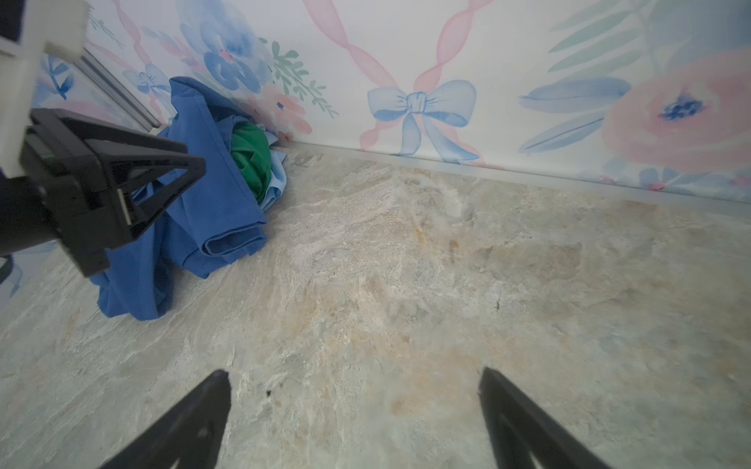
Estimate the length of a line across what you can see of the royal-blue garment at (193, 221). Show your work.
Real span: about 35.8 cm
Endpoints: (155, 318), (238, 108)
Apparent span = sqrt((238 - 155)^2 + (318 - 108)^2) = 226 px
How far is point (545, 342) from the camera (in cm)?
26.2
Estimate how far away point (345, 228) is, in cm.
37.9
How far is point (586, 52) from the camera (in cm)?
24.1
